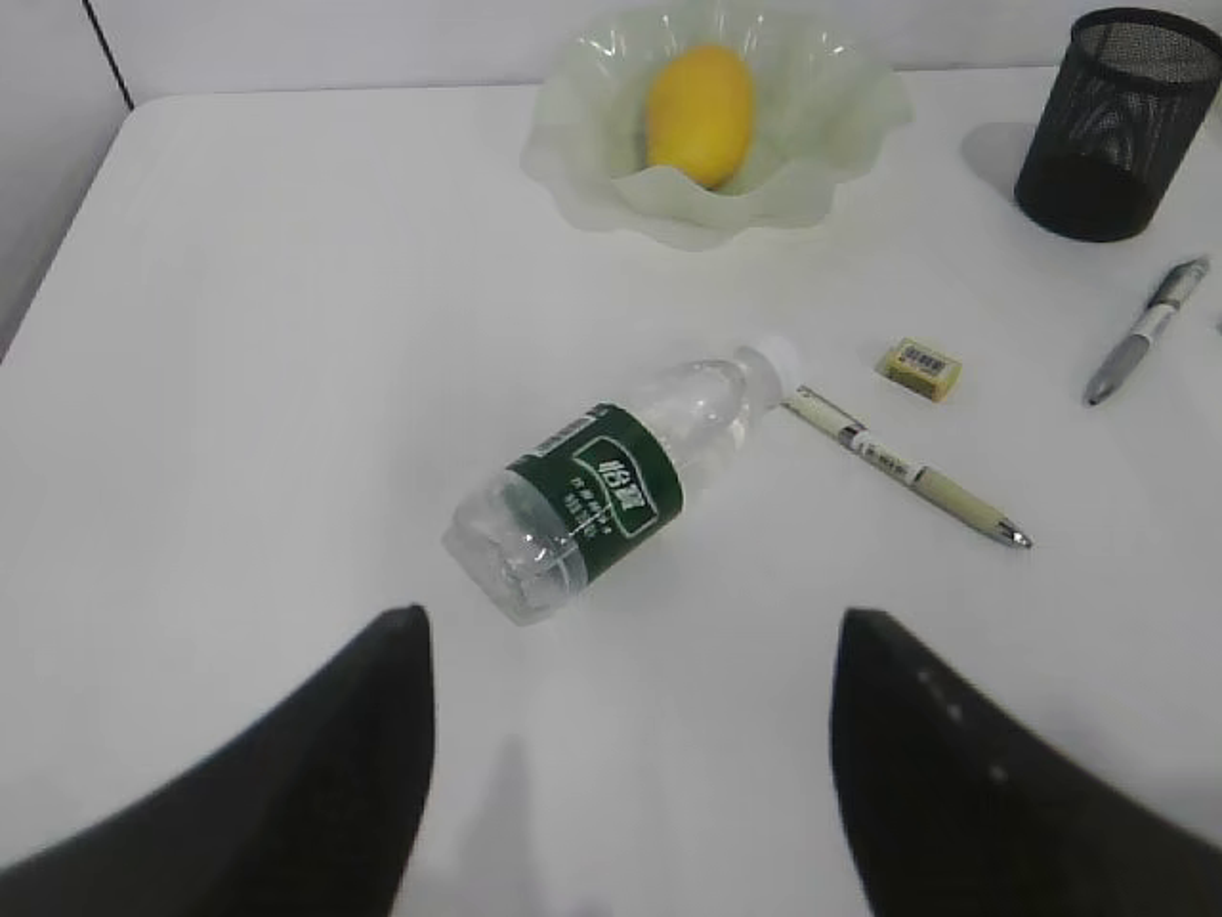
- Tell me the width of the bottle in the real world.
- Approximately 55 mm.
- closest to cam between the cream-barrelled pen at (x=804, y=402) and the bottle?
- The bottle, I think.
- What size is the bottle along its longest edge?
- My estimate is 188 mm.
